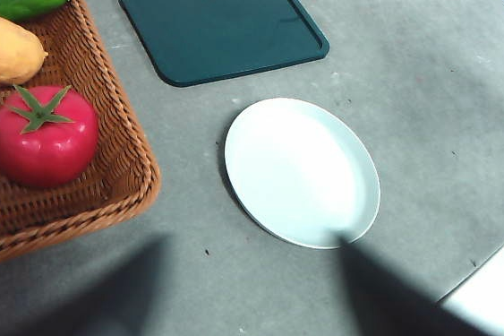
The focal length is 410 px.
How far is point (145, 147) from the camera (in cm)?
34.1
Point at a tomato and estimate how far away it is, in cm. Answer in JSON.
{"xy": [40, 150], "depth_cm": 30.0}
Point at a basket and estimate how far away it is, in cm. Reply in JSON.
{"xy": [8, 219], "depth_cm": 32.6}
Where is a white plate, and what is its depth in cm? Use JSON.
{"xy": [303, 175], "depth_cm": 46.2}
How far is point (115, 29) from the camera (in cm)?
48.4
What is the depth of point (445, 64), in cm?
71.0
